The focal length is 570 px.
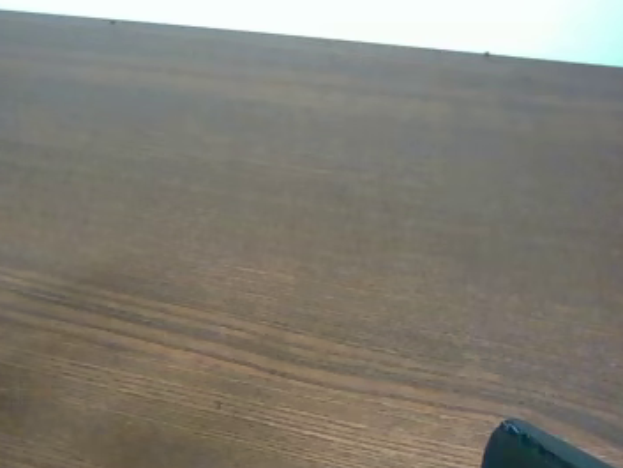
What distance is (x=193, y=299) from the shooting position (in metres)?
0.311

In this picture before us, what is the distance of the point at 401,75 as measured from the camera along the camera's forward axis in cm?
54.6

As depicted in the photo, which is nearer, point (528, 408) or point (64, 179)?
point (528, 408)

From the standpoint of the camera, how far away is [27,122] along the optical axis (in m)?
0.432

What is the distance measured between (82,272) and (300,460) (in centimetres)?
16.2

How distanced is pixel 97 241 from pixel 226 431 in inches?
5.95

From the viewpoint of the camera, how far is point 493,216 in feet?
1.300

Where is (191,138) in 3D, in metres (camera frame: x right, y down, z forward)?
(-0.093, -0.074, 0.435)

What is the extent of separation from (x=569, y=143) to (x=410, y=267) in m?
0.208

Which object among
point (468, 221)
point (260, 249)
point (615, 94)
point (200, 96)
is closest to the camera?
point (260, 249)

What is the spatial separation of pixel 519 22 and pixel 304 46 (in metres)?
0.202

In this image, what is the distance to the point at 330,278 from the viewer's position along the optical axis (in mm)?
336

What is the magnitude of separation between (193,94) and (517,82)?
0.293 meters

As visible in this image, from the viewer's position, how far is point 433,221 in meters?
0.385

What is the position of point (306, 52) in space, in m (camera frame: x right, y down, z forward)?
(-0.007, -0.178, 0.570)

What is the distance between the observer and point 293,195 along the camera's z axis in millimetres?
392

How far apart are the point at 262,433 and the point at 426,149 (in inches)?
10.70

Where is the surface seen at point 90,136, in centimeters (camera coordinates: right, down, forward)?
(-17.1, -7.6, 42.5)

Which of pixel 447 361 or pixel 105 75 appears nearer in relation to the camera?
pixel 447 361

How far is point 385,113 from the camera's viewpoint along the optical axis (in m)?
0.489

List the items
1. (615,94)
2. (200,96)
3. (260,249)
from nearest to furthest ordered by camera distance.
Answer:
1. (260,249)
2. (200,96)
3. (615,94)

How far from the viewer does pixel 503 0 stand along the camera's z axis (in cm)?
56.8
